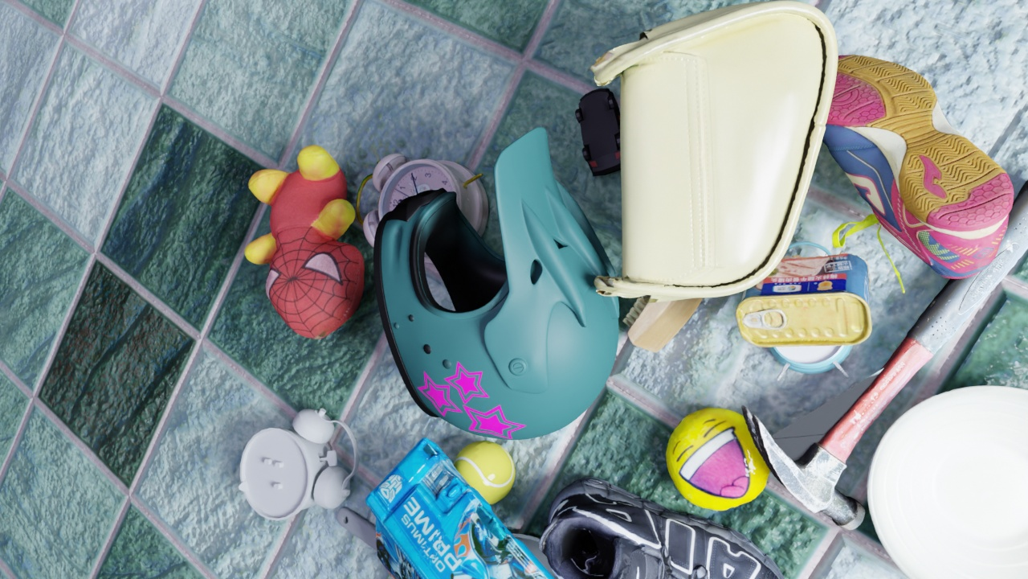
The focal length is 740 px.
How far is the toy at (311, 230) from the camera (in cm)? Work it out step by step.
Edges: (272, 168), (324, 337)
Real span ~ 20.5 cm
Apparent span = sqrt((324 - 272)**2 + (337 - 168)**2) = 177 px
Depth = focal length * real span / apparent span = 740 * 20.5 / 177 = 85.7 cm
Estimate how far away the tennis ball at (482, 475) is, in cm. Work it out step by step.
Edges: (463, 447), (509, 492)
Real span ~ 6.6 cm
Apparent span = sqrt((509 - 463)**2 + (492 - 447)**2) = 64 px
Depth = focal length * real span / apparent span = 740 * 6.6 / 64 = 76.3 cm
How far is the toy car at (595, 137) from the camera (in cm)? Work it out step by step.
Edges: (593, 90), (608, 174)
Real span ~ 8.6 cm
Apparent span = sqrt((608 - 593)**2 + (174 - 90)**2) = 85 px
Depth = focal length * real span / apparent span = 740 * 8.6 / 85 = 74.9 cm
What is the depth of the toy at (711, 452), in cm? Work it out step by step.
Edges: (690, 413), (736, 507)
Real span ~ 9.6 cm
Apparent span = sqrt((736 - 690)**2 + (507 - 413)**2) = 105 px
Depth = focal length * real span / apparent span = 740 * 9.6 / 105 = 67.7 cm
